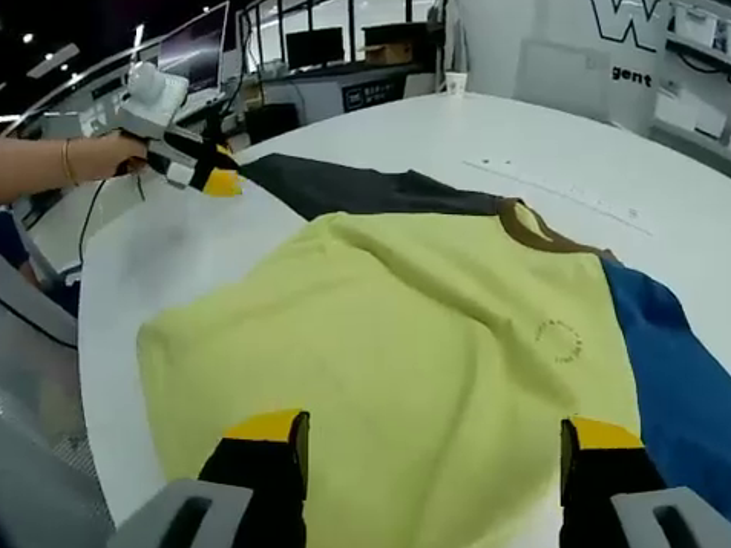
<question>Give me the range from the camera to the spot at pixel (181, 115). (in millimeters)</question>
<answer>About 572 mm.</answer>
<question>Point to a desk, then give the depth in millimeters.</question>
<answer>(423, 147), 517 mm</answer>
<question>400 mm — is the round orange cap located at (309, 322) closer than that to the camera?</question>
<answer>I don't see the round orange cap anywhere in the frame.</answer>
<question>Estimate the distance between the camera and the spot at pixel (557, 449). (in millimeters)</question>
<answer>About 141 mm.</answer>
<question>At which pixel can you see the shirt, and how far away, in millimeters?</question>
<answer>(423, 348), 213 mm</answer>
